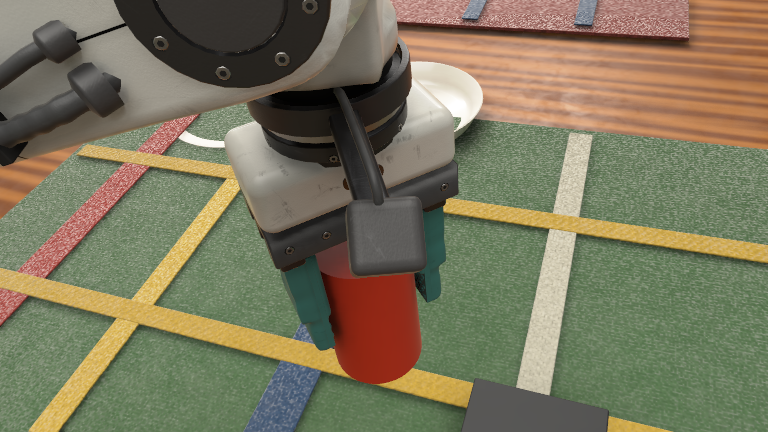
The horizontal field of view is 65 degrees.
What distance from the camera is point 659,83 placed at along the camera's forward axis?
1191 mm

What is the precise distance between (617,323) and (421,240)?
674mm

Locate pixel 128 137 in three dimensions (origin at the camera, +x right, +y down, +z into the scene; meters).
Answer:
(-0.524, -0.161, 1.226)

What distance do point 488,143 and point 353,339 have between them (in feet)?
2.616

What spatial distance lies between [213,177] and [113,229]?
0.192m

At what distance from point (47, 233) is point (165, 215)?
206mm

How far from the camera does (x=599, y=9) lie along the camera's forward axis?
4.609 feet

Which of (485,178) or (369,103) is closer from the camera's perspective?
(369,103)

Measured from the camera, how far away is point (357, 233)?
0.184m

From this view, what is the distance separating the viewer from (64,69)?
13.9 centimetres

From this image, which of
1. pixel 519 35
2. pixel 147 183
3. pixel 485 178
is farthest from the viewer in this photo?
pixel 519 35

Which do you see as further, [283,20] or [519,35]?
[519,35]

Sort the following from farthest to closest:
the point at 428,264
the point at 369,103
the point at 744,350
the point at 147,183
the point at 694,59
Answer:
1. the point at 694,59
2. the point at 147,183
3. the point at 744,350
4. the point at 428,264
5. the point at 369,103

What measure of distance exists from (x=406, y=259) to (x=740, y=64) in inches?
50.69

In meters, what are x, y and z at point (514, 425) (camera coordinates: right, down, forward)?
(0.133, 0.214, 0.611)

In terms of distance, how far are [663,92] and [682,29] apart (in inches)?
9.19

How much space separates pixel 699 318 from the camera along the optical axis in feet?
2.529

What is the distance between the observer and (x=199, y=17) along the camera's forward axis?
4.95 inches

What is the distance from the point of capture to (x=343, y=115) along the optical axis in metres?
0.220

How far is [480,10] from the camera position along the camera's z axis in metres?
1.450

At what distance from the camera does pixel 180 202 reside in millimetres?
1056

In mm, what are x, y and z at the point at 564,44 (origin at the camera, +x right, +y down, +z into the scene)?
(404, -384, 1340)

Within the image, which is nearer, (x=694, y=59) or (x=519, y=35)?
(x=694, y=59)
